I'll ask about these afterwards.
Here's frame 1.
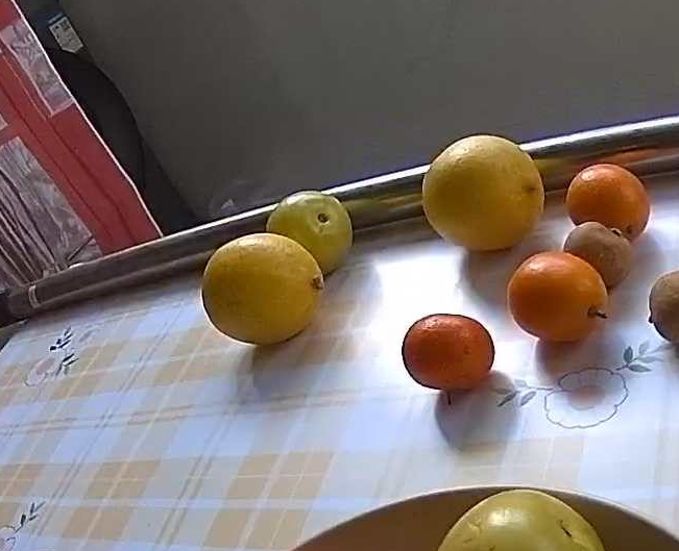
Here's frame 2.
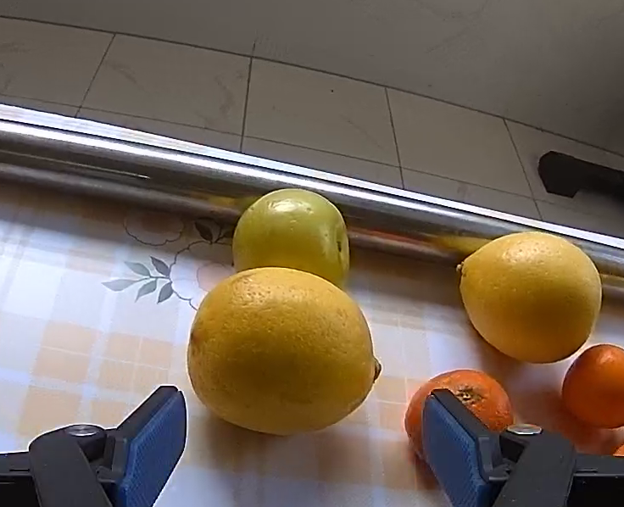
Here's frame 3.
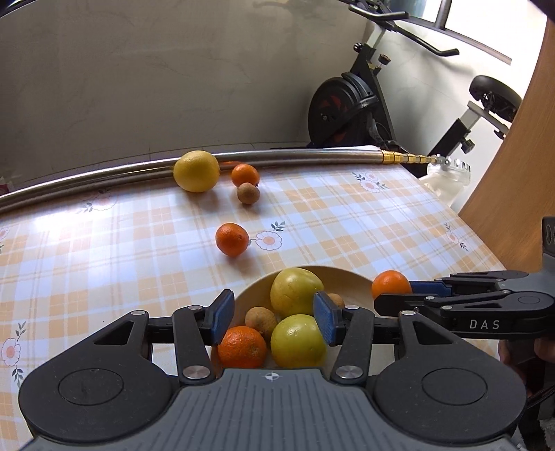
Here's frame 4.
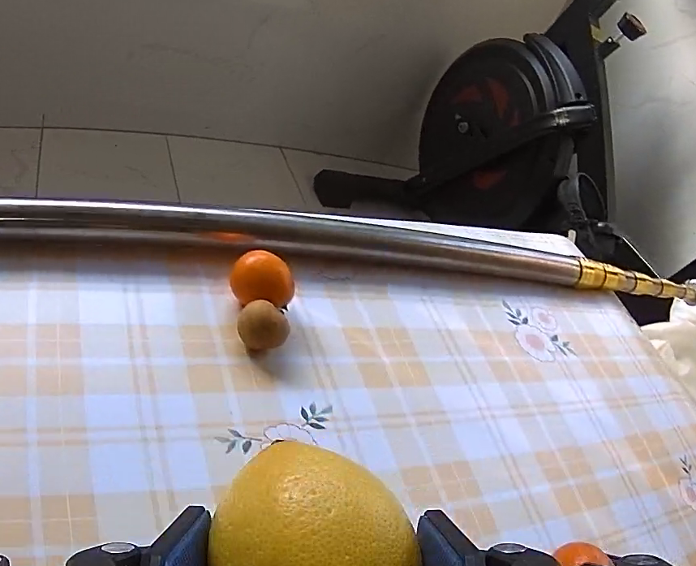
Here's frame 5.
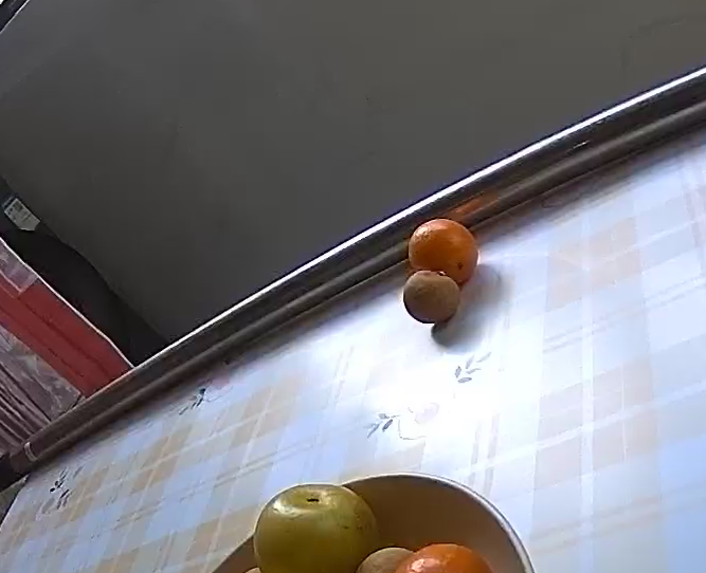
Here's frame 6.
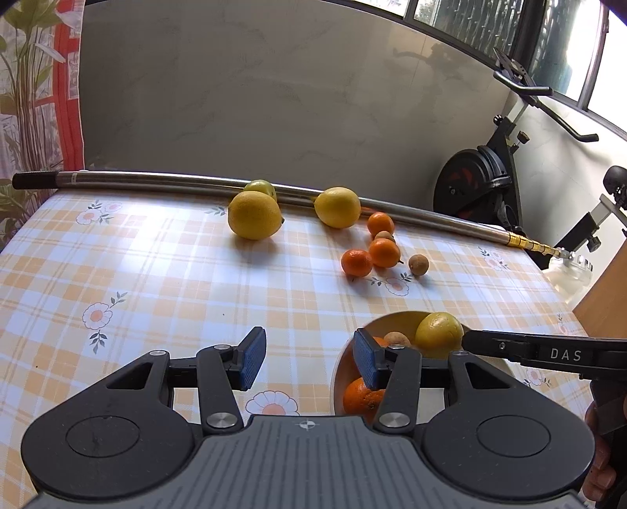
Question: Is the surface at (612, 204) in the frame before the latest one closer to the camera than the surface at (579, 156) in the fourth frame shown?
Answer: Yes.

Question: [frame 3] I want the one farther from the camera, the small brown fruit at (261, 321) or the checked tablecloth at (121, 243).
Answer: checked tablecloth

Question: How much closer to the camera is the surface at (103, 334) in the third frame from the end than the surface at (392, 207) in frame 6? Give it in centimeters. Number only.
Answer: 13.5

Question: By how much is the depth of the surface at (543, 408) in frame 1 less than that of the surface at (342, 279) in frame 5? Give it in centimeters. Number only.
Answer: 23.1

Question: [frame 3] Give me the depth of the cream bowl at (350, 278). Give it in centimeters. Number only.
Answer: 24.9

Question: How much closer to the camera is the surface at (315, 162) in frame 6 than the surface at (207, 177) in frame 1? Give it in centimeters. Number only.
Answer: 42.6

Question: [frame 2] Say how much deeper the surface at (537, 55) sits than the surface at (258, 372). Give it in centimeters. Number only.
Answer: 110.4

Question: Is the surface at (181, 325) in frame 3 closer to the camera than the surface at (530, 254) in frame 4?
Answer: Yes.

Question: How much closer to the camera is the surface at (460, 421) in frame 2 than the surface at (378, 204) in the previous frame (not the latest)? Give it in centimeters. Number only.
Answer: 151.9

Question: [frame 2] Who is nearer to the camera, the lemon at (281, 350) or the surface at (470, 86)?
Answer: lemon at (281, 350)

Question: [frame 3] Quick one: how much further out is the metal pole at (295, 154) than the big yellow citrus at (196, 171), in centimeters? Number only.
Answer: 11.4

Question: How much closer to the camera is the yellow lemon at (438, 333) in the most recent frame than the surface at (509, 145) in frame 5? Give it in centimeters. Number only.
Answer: 125.7

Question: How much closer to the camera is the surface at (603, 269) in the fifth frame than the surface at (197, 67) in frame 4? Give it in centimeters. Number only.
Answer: 95.5

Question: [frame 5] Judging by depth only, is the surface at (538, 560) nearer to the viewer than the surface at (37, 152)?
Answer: Yes.

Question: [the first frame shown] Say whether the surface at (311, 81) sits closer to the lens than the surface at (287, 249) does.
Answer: No.

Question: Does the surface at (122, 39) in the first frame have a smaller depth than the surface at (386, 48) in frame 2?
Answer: No.

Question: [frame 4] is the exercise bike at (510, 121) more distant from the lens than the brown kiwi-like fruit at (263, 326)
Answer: Yes.

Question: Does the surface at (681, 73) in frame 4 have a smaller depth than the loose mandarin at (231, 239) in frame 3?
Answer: No.

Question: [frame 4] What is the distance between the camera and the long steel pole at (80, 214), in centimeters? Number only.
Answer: 34.0

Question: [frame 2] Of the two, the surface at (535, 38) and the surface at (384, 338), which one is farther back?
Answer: surface at (535, 38)

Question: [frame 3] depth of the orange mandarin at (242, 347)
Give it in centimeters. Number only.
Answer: 17.3

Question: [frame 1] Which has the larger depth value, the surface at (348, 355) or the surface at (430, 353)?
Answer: surface at (348, 355)

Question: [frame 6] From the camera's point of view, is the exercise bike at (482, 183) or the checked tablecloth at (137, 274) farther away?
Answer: exercise bike

